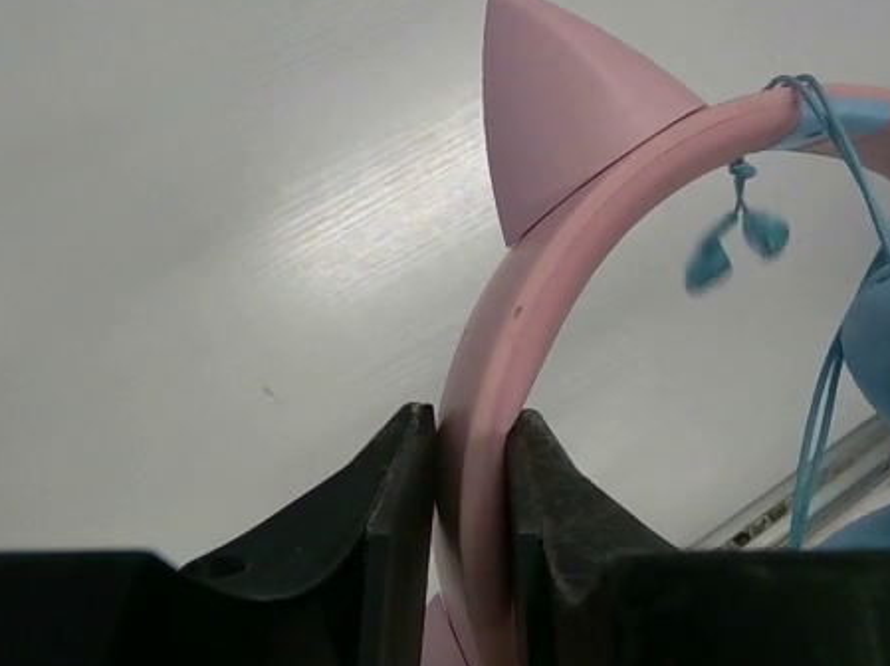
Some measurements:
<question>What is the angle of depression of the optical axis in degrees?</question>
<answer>78 deg.</answer>
